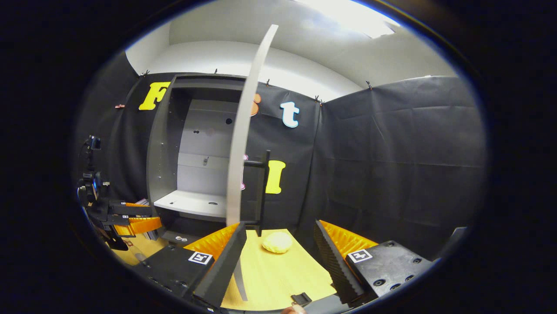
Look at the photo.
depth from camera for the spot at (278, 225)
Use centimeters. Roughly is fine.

108 cm

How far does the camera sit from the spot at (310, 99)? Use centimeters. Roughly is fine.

120 cm

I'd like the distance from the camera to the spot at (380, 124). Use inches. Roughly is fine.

27 in

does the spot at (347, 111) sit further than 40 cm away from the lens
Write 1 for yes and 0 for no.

1

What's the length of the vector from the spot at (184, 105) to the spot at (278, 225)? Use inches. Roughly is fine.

48 in

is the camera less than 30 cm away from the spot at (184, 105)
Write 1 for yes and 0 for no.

0

